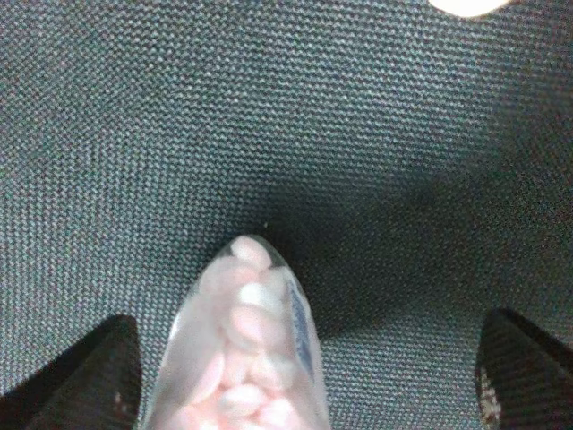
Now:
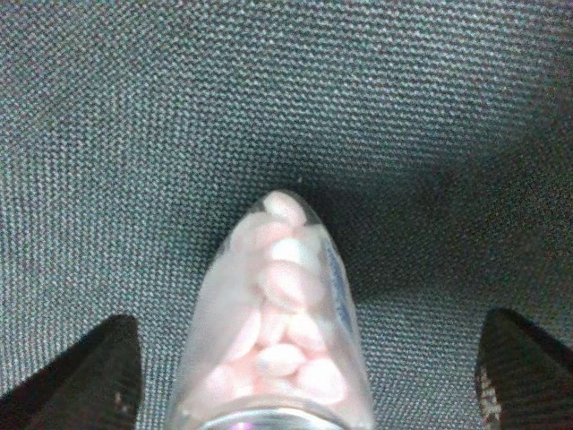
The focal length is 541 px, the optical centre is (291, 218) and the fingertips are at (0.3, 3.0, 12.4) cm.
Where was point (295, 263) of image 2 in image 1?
[258, 306]
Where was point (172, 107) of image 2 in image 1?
[143, 159]
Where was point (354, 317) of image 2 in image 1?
[318, 355]
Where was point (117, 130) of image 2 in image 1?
[91, 181]
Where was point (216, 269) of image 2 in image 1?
[185, 311]
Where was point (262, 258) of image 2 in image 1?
[227, 302]
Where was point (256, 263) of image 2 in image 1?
[221, 307]
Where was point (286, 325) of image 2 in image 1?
[248, 365]
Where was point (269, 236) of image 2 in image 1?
[235, 280]
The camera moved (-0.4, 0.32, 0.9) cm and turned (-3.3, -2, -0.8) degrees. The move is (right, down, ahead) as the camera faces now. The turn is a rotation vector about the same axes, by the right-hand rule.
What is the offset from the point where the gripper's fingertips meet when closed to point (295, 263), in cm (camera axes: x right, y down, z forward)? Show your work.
Match in image 1: (258, 306)
Lens distortion: small
Corrected for the turn = (258, 306) rotated by (3.3, 2, 0.8) degrees = (276, 274)
Parallax in x = 276 − 295 = -19 px
Pixels from centre = 276 − 291 = -15 px
Depth = (focal length × move right − pixels from centre × move ahead) ÷ parallax = (541 × (-0.4) − (-15) × 0.9) ÷ (-19) = (-216.4 − (-13.5)) ÷ (-19) = -202.9 ÷ (-19) = 10.7 cm
Right of the camera = (x − centre x) × depth ÷ focal length = (295 − 291) × 10.7 ÷ 541 = 0.1 cm
Down from the camera = (y − centre y) × depth ÷ focal length = (263 − 218) × 10.7 ÷ 541 = 0.9 cm
Offset = (right, down, depth) − fingertips = (0.1, 0.9, 10.7) − (0.3, 3.0, 12.4) = (-0.2, -2.1, -1.7) cm
Would closing now pinch that exact spot? no
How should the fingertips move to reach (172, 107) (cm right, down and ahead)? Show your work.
Match in image 1: (143, 159)
Lens distortion: small
Corrected for the turn = (143, 159) rotated by (3.3, 2, 0.8) degrees = (163, 126)
Parallax in y = 126 − 107 = 19 px
Pixels from centre = 126 − 218 = -92 px
Depth = (focal length × move down − pixels from centre × move ahead) ÷ parallax = (541 × 0.32 − (-92) × 0.9) ÷ 19 = (173.12 − (-82.8)) ÷ 19 = 255.92 ÷ 19 = 13.5 cm
Right of the camera = (x − centre x) × depth ÷ focal length = (172 − 291) × 13.5 ÷ 541 = -3.0 cm
Down from the camera = (y − centre y) × depth ÷ focal length = (107 − 218) × 13.5 ÷ 541 = -2.8 cm
Offset = (right, down, depth) − fingertips = (-3.0, -2.8, 13.5) − (0.3, 3.0, 12.4) = (-3.3, -5.8, 1.1) cm
Would closing now pinch that exact spot? no
